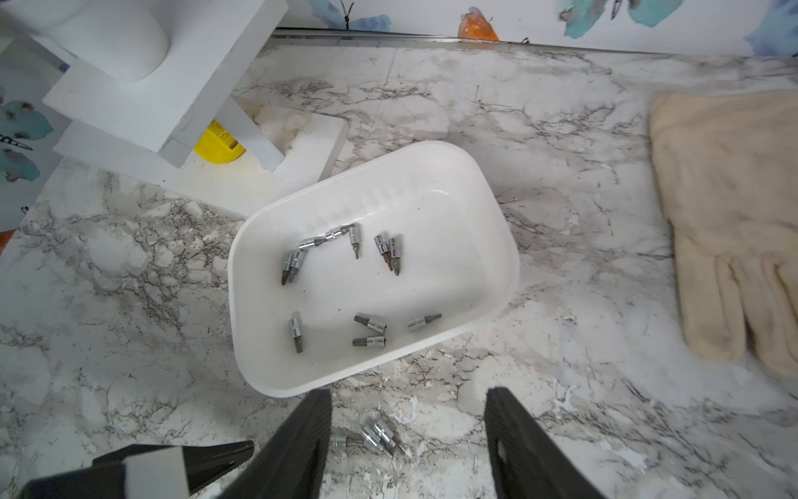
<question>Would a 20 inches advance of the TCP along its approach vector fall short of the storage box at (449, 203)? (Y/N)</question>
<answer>N</answer>
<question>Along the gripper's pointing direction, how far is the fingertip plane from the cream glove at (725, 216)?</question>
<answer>6.8 inches</answer>
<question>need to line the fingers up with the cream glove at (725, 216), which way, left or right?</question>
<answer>right</answer>
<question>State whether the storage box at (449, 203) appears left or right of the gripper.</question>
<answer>right</answer>
